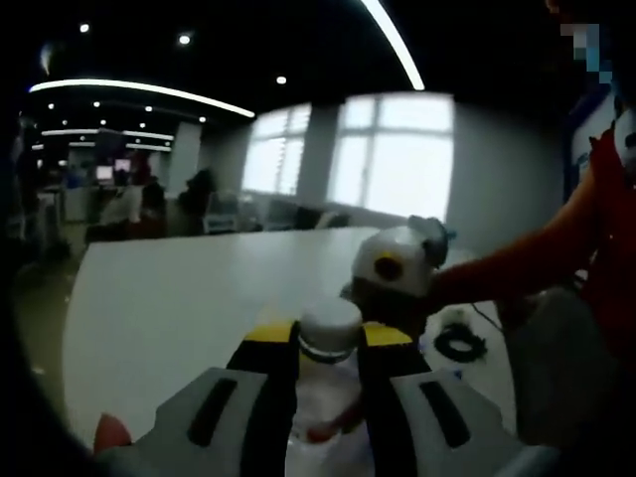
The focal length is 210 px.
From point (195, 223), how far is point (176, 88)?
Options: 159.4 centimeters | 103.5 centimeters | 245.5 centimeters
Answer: 245.5 centimeters
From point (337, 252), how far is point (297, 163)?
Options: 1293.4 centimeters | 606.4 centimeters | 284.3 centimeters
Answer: 284.3 centimeters
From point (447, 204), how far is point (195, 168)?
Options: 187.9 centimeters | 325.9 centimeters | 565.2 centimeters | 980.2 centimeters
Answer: 565.2 centimeters
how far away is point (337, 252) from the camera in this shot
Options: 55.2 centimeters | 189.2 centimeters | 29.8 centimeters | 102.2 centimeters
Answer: 102.2 centimeters
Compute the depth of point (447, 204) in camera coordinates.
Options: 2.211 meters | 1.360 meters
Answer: 2.211 meters
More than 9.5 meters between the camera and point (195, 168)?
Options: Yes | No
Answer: No
